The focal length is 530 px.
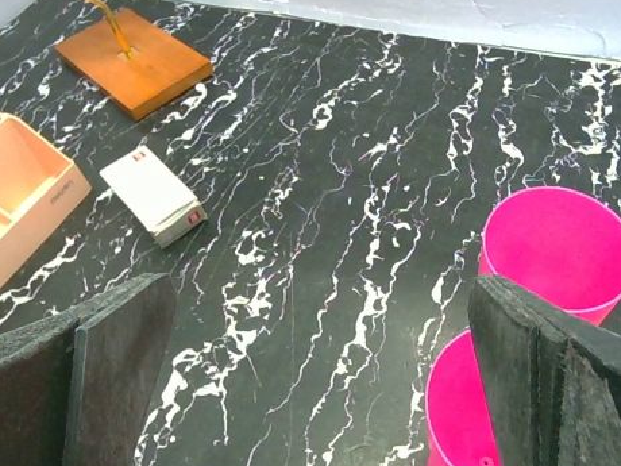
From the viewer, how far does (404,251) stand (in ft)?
1.611

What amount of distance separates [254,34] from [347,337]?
0.476 meters

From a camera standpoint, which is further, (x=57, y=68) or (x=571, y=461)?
(x=57, y=68)

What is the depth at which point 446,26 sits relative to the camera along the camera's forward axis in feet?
2.223

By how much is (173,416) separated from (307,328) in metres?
0.127

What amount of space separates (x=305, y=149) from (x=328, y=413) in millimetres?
292

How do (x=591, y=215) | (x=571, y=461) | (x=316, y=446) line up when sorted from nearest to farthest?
1. (x=571, y=461)
2. (x=591, y=215)
3. (x=316, y=446)

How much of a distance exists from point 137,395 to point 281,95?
561 mm

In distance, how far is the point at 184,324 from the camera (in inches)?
18.89

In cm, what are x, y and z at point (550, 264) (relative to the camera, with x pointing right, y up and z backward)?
(16.0, -2.1, -34.4)

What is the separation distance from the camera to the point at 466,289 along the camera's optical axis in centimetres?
45.8

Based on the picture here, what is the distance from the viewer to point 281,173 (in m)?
0.572

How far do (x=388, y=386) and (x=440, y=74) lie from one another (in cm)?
39.2

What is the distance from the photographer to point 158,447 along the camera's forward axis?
0.419 m

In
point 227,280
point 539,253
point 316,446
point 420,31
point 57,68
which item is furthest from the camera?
point 57,68

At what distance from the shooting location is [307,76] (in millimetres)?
665

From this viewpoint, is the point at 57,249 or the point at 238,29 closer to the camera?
the point at 57,249

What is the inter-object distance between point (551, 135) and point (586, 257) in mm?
272

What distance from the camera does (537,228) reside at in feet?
1.076

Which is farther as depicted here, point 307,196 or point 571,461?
point 307,196

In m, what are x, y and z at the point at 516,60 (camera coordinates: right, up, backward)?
(0.253, 0.212, -0.631)

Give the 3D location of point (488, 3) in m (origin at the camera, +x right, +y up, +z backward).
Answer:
(0.223, 0.288, -0.645)

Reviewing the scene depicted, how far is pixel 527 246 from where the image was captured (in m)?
0.339
